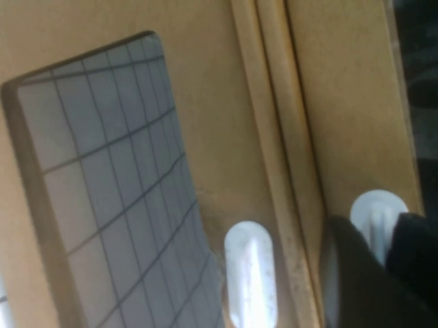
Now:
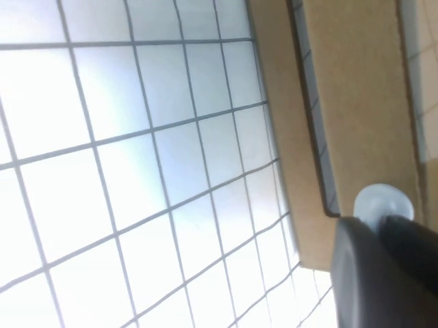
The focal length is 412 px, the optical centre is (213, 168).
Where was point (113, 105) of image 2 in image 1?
out of view
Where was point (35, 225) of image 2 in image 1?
out of view
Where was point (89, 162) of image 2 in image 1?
out of view
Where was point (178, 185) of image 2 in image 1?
out of view
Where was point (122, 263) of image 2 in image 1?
out of view
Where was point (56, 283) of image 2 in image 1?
out of view
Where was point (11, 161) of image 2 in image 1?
out of view
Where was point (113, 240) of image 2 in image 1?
out of view
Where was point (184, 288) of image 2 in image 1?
out of view
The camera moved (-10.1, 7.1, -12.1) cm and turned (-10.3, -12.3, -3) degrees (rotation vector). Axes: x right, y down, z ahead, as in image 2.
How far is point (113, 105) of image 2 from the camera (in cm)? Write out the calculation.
Same point in image 1: out of view, so can't triangulate
Depth: about 22.3 cm
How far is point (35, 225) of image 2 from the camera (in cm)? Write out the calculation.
Same point in image 1: out of view, so can't triangulate
Depth: about 18.9 cm
